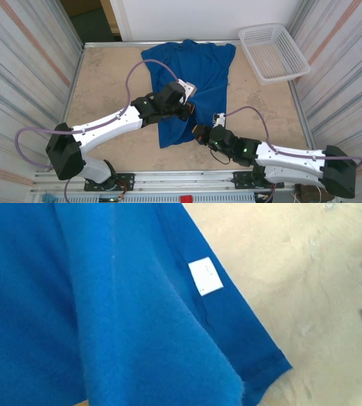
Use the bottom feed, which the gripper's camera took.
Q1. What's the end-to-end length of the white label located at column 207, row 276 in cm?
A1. 3.4

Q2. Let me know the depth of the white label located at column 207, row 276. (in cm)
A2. 30.7

